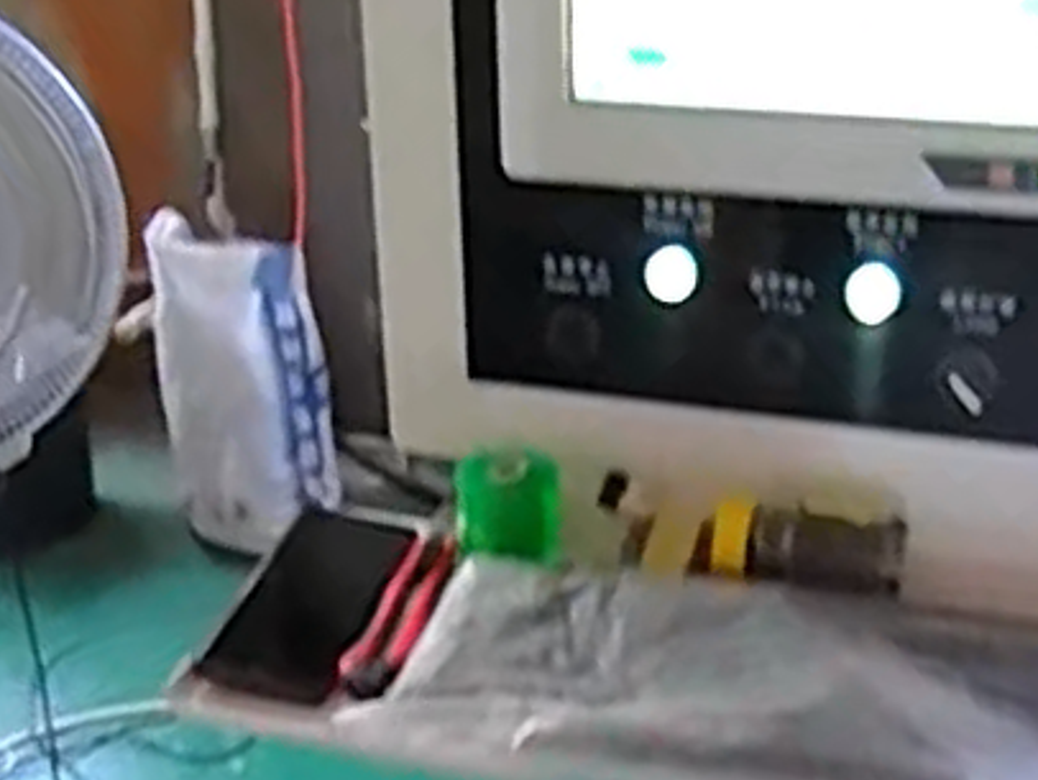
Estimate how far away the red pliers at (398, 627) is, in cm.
87.3
